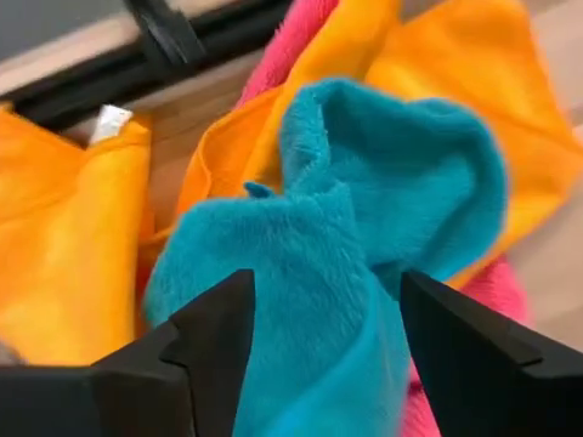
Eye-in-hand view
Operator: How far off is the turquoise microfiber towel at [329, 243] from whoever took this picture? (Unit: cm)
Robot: 14.2
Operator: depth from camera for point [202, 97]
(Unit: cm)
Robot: 20.8
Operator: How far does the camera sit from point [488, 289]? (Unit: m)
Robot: 0.188
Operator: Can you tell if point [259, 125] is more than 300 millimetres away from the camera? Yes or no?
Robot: No.
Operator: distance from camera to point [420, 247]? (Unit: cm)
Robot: 17.1
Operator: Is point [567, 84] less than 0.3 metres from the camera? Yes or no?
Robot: Yes.
